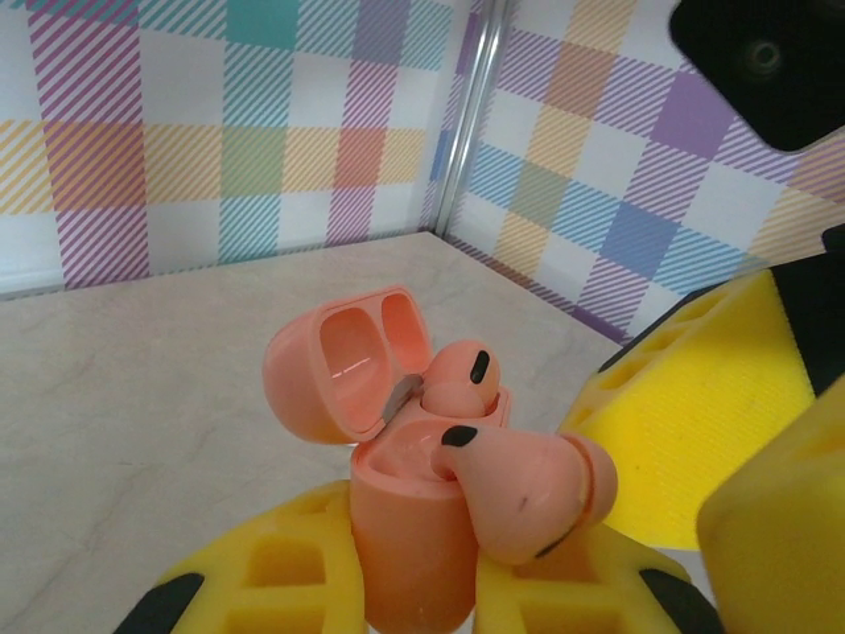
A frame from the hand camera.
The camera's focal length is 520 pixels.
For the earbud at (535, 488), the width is seventeen millimetres.
